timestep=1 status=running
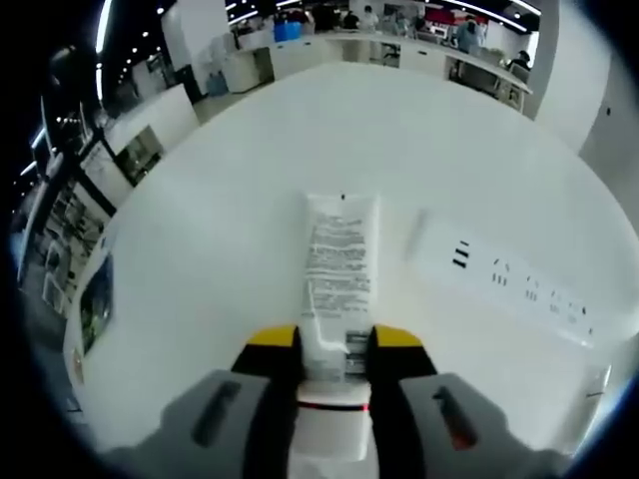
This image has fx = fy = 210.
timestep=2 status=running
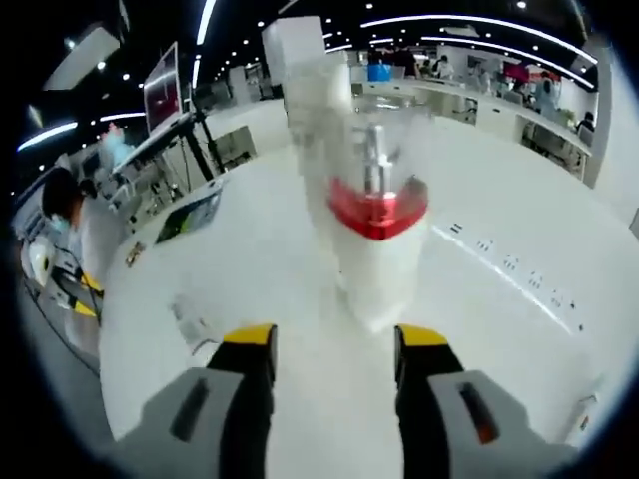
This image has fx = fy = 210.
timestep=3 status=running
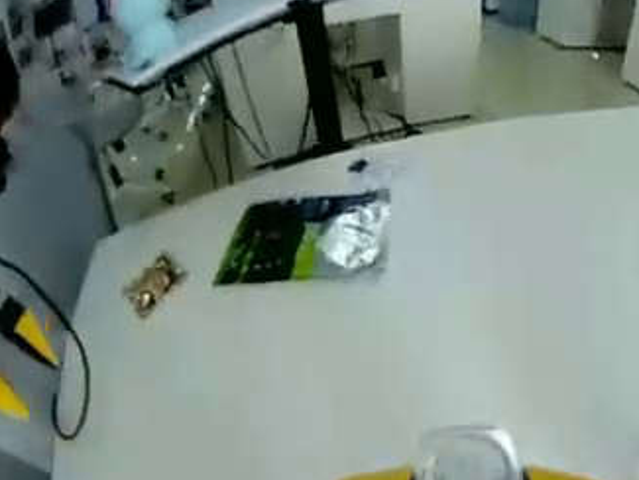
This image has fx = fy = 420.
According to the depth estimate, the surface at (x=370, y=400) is twenty-five centimetres from the camera.
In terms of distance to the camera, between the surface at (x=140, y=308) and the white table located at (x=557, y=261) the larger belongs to the surface at (x=140, y=308).
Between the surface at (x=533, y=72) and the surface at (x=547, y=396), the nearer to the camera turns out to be the surface at (x=547, y=396).
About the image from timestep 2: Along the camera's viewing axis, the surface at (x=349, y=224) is nine centimetres out.
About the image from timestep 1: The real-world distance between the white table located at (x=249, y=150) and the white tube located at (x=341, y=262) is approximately twenty-one centimetres.
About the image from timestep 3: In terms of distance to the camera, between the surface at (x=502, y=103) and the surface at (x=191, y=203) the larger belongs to the surface at (x=502, y=103).
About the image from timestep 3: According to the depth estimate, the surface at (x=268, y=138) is one hundred ninety centimetres from the camera.
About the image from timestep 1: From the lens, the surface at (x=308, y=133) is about twenty-five centimetres away.
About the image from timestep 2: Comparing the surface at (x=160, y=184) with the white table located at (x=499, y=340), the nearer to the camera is the white table located at (x=499, y=340).
